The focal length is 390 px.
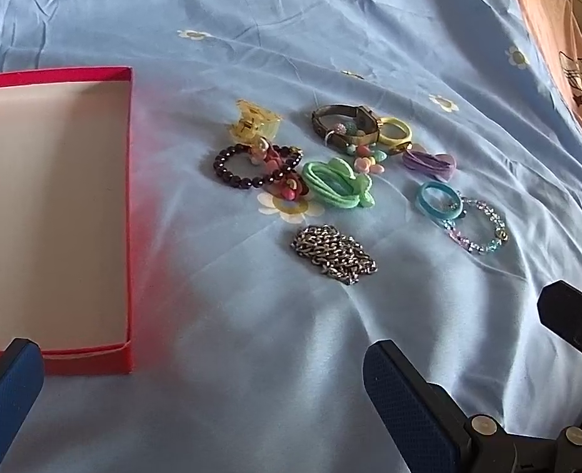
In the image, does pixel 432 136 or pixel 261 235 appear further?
pixel 432 136

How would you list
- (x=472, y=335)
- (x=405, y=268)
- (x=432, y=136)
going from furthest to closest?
(x=432, y=136) → (x=405, y=268) → (x=472, y=335)

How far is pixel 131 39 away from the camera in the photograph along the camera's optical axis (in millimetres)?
395

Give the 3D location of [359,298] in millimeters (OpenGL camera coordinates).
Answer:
(38, -34, -208)

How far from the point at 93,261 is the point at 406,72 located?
502mm

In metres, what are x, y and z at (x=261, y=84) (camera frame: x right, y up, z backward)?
(-0.025, 0.151, -0.365)

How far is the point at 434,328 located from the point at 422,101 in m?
0.338

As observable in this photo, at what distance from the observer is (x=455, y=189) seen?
12.58 inches

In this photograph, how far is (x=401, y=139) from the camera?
35.1 centimetres

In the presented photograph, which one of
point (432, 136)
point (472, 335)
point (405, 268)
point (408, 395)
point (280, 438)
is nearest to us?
point (408, 395)

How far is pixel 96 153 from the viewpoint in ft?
0.835

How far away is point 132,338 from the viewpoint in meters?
0.165

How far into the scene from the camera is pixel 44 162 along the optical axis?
23.5 cm

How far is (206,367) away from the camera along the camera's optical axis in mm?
161

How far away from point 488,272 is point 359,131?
170 millimetres

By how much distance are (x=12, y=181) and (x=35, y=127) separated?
0.236ft

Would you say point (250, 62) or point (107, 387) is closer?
point (107, 387)

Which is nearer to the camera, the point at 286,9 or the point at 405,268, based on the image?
the point at 405,268

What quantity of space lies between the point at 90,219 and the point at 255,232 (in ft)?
0.333

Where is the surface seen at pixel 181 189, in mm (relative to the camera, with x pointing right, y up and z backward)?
(-72, 32, -249)

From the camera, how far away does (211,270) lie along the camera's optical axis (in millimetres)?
201

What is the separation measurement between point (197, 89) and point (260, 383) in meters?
0.284

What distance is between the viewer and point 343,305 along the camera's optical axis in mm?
201
